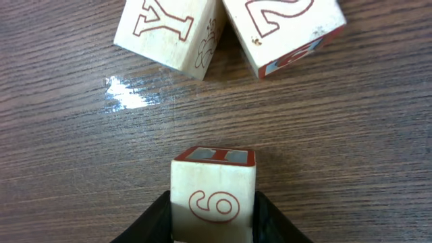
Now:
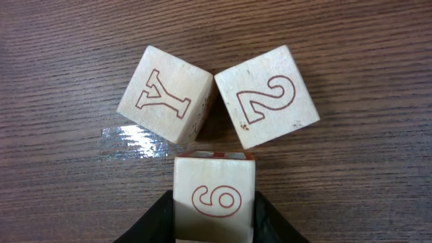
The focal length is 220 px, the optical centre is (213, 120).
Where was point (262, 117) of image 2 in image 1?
[277, 27]
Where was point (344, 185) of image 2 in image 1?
[373, 114]
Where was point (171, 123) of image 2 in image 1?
[174, 48]
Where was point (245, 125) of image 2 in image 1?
[257, 40]
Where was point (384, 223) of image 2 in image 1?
[420, 152]
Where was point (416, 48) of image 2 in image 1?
out of view
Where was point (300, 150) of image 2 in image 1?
[320, 80]
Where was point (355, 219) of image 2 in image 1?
[386, 150]
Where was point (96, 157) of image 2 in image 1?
[102, 109]
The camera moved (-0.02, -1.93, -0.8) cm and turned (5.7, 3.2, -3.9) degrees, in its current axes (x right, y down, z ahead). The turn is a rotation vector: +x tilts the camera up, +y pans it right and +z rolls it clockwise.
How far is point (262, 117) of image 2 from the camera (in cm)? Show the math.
In image 1: (277, 27)
Lens distortion: small
With the camera's turn undone = (277, 27) rotated by (-5.7, -3.2, 3.9) degrees = (267, 57)
Disparity in y = 57 - 117 = -60 px
Pixels from centre = 57 - 120 = -63 px
Depth = (focal length × move down - pixels from centre × move ahead) / disparity = (220 × (-1.93) - (-63) × (-0.8)) / (-60) = (-424.6 - 50.4) / (-60) = -475 / (-60) = 7.9 cm
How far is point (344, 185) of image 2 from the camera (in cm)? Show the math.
In image 1: (373, 114)
Lens distortion: small
With the camera's turn undone = (373, 114) rotated by (-5.7, -3.2, 3.9) degrees = (355, 146)
Disparity in y = 146 - 185 = -39 px
Pixels from centre = 146 - 120 = 26 px
Depth = (focal length × move down - pixels from centre × move ahead) / disparity = (220 × (-1.93) - 26 × (-0.8)) / (-39) = (-424.6 - (-20.8)) / (-39) = -403.8 / (-39) = 10.4 cm
